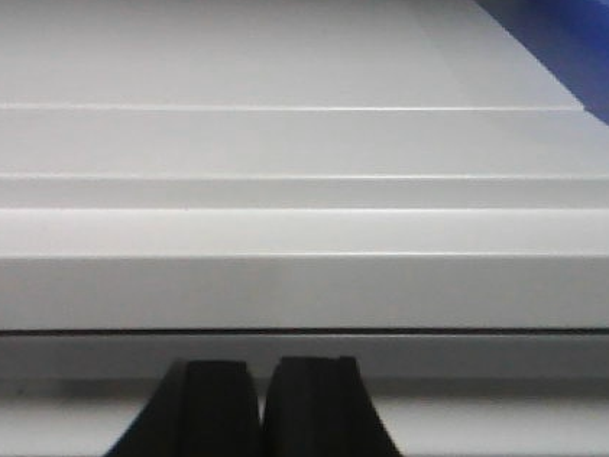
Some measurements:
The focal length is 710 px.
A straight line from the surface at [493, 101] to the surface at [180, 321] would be 14cm long.
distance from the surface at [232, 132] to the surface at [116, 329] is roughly 7cm
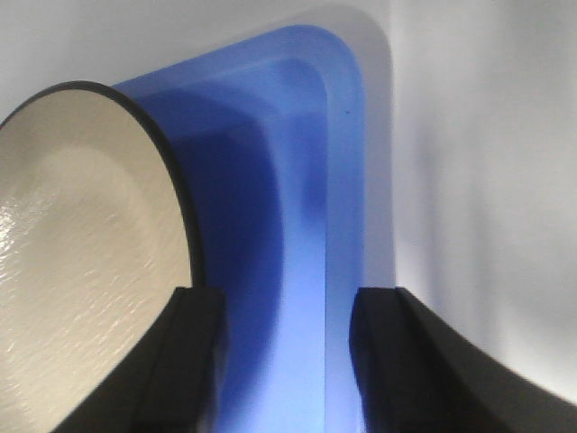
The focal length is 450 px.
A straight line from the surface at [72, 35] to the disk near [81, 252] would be 15cm long.
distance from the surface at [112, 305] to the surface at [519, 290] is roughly 18cm
